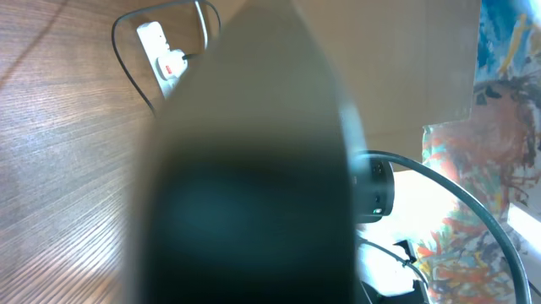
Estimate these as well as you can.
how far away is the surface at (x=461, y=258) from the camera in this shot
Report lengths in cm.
Depth: 268.3 cm.

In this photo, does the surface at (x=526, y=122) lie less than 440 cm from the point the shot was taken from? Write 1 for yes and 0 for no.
1

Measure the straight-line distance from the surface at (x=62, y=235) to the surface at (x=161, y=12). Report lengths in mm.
The distance is about 484 mm.

